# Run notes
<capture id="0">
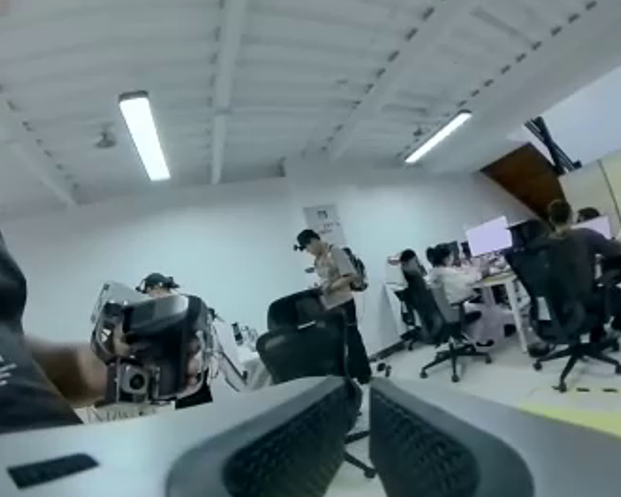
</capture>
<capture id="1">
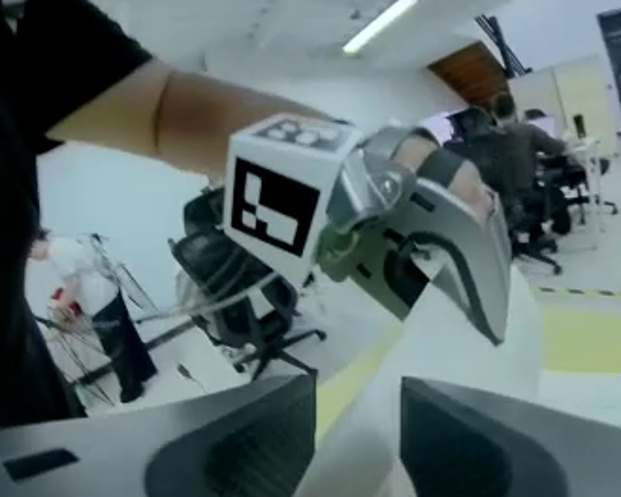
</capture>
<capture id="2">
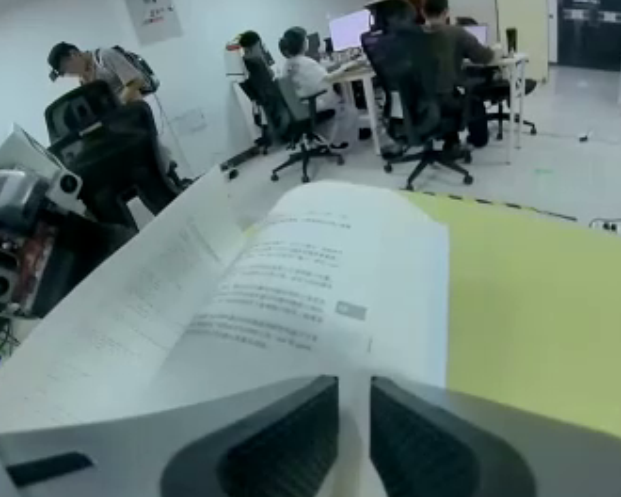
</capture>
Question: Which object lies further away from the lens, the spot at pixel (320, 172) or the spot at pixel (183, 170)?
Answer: the spot at pixel (183, 170)

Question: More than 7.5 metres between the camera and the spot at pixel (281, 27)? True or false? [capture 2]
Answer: false

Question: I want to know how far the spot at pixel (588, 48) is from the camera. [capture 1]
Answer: around 3.46 metres

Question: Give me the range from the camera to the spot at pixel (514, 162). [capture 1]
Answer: around 1.38 metres

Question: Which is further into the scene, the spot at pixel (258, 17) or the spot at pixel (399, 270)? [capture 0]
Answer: the spot at pixel (399, 270)

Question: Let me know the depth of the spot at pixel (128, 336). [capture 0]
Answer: around 0.28 metres

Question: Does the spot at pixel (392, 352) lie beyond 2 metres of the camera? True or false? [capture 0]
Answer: true

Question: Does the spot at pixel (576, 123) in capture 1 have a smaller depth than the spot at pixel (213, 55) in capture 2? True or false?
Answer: true

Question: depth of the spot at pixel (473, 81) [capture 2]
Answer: around 1.34 metres

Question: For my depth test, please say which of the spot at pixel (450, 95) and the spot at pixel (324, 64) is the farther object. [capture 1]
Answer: the spot at pixel (450, 95)

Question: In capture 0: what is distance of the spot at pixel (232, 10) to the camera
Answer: around 1.35 metres

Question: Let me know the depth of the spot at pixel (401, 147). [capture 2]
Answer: around 2.26 metres

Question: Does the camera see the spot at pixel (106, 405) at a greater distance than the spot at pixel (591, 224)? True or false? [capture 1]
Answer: true

